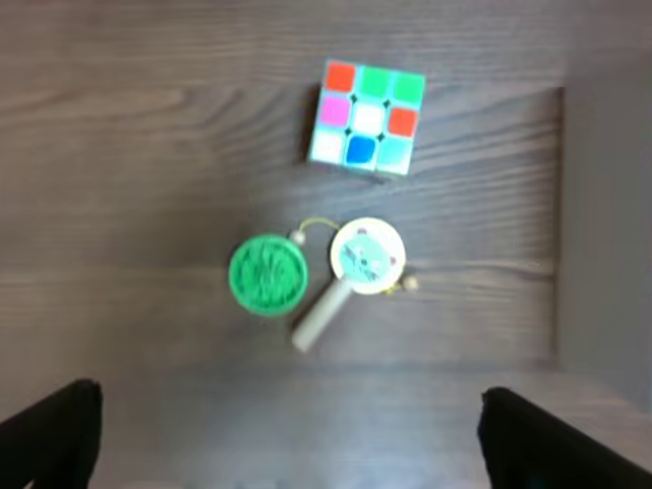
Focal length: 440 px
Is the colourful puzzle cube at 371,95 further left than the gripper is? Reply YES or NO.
NO.

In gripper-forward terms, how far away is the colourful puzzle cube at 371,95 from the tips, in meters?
0.18 m in the pointing direction.

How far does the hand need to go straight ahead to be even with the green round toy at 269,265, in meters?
The green round toy at 269,265: 0.18 m.

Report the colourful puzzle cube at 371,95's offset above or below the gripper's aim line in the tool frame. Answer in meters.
You'd move 0.04 m up.

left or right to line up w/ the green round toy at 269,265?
Left.

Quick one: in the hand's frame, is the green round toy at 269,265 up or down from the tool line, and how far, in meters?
The gripper should go 0.07 m down.

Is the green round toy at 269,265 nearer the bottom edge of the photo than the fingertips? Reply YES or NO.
NO.

